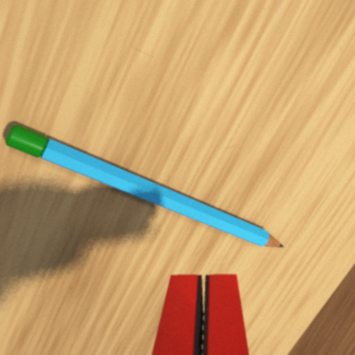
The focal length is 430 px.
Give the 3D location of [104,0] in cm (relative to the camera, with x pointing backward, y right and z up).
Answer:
(-14.0, -2.3, 5.7)

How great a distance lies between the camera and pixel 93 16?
14.2 centimetres

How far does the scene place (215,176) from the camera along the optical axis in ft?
0.580

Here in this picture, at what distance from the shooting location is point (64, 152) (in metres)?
0.155

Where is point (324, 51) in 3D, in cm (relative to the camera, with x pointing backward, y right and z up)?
(-15.8, 5.6, 4.8)

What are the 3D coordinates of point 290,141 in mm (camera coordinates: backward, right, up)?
(-174, 47, 15)

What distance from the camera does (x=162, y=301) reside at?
20.4 centimetres

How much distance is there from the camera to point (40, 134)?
0.507 feet

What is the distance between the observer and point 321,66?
0.161 m

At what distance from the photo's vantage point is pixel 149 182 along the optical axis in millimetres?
168

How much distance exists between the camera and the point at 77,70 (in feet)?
0.490

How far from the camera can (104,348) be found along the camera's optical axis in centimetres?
21.2
